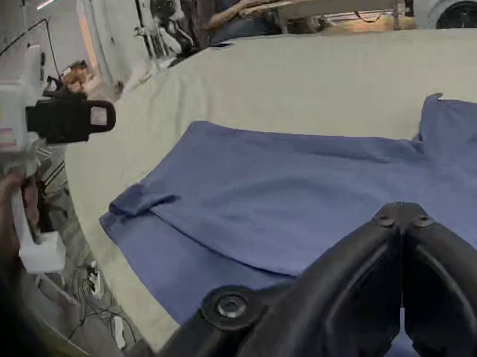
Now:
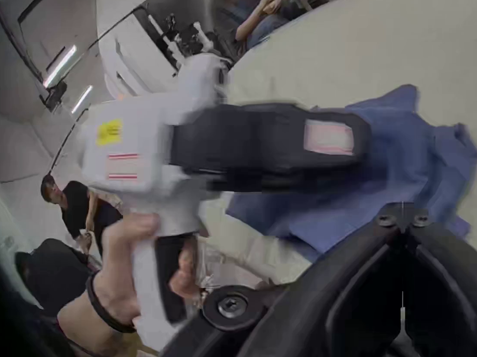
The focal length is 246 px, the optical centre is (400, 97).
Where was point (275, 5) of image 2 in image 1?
[253, 12]
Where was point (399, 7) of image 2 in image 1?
[370, 93]
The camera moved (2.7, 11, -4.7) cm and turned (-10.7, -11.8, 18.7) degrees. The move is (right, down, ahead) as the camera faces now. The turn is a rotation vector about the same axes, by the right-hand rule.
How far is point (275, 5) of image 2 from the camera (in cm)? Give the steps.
In image 1: (253, 12)
Lens distortion: too large to triangulate
Estimated depth ≈ 133.1 cm
